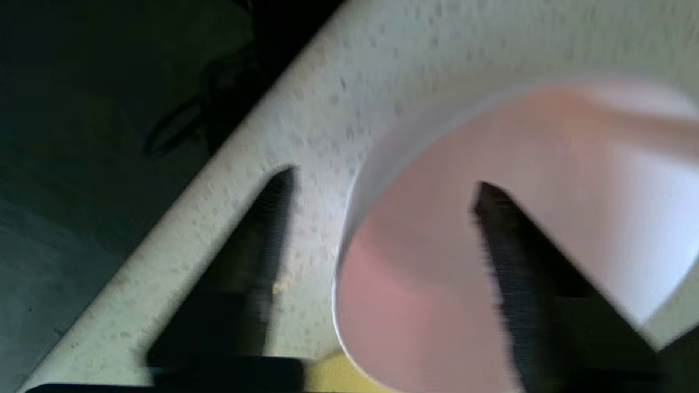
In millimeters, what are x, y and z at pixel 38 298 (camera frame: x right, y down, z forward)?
(-111, 37, 135)

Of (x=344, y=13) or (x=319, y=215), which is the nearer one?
(x=344, y=13)

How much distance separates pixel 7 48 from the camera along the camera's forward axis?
0.097 meters

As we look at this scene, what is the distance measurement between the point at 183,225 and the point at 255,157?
37 mm

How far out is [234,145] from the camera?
0.411 feet

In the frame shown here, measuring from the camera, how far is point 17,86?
0.334 feet

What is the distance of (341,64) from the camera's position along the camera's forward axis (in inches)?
4.69

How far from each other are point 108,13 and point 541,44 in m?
0.131

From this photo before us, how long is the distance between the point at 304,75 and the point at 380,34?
0.026 meters

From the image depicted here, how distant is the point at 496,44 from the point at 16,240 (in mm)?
169

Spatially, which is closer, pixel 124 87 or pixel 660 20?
pixel 124 87

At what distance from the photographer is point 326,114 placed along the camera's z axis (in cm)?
12.6

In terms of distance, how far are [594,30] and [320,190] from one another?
10.9 centimetres

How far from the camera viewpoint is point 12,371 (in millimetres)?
148

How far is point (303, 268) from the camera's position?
0.157m

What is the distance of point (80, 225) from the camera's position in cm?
12.5

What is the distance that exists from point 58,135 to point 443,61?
0.119m

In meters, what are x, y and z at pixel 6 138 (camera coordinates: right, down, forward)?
(-0.097, -0.016, 0.107)

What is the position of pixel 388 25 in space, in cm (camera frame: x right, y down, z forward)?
(1.2, -5.2, 11.6)

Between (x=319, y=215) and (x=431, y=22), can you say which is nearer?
(x=431, y=22)

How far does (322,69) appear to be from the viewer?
0.389ft
